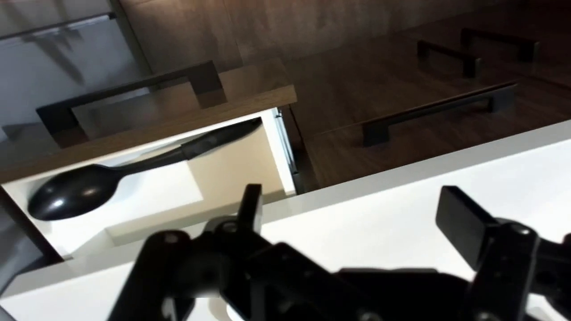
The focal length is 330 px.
[request] What's the distance to the spoon at (152, 162) from the camera position (m)?
[reply] 0.423 m
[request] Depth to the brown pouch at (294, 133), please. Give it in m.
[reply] There isn't a brown pouch in this view.
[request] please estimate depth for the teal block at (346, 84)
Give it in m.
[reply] I don't see any teal block in this image.
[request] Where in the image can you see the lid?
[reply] I can't find the lid in this picture.
[request] Which sits in front relative to the camera, the spot at (223, 226) or the spot at (69, 136)?
[reply] The spot at (223, 226)
